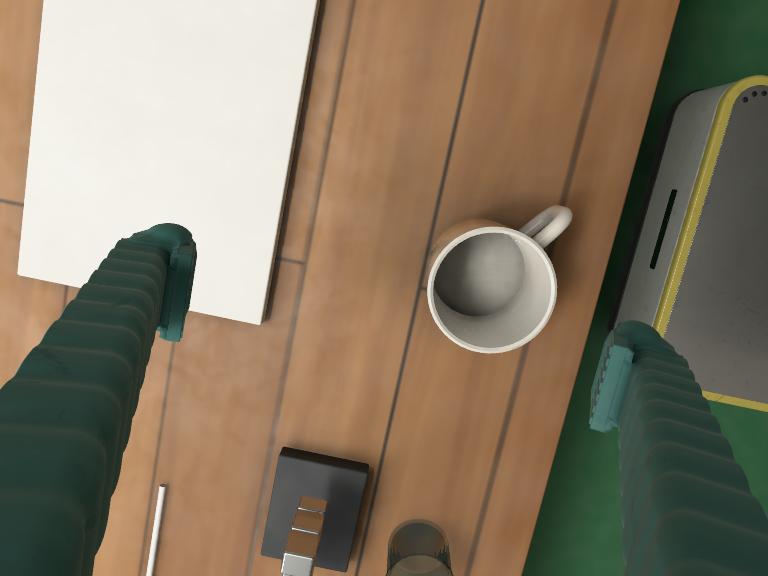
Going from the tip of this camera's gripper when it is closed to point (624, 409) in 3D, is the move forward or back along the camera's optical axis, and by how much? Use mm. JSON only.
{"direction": "back", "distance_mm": 53}

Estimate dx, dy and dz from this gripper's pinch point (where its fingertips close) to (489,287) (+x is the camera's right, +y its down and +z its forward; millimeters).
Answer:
(83, -16, 231)

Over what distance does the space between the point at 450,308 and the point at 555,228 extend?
0.416 ft

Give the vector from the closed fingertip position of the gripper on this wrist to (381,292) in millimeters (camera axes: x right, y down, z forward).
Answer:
(-8, -11, 241)

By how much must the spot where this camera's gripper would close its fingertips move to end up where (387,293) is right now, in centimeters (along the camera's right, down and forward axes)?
(-0.3, -1.1, 24.1)

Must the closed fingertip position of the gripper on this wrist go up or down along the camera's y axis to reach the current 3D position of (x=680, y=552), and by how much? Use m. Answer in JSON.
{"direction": "down", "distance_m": 0.032}

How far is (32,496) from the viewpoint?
0.289 ft

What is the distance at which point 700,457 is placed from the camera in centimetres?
15.6

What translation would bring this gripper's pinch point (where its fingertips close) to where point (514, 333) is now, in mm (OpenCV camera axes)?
(90, 18, 166)

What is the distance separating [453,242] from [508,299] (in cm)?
12.0

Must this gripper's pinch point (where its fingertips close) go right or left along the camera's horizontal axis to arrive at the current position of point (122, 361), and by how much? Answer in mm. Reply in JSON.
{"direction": "left", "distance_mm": 65}

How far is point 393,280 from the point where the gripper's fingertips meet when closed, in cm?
24.0

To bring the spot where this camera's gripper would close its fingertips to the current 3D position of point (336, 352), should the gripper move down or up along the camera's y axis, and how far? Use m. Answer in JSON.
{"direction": "down", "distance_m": 0.041}

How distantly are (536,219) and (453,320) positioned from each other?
10.3 centimetres

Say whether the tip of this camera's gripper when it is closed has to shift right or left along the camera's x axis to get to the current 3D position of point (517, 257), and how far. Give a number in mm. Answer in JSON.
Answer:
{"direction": "right", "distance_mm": 105}

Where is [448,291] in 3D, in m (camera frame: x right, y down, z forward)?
(0.054, 0.003, 0.535)

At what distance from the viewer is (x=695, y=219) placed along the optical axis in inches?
39.57

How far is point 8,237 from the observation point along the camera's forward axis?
1.789ft

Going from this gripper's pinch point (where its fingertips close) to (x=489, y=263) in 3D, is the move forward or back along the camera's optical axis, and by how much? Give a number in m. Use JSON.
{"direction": "forward", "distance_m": 0.227}

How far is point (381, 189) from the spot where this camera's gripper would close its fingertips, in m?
0.245
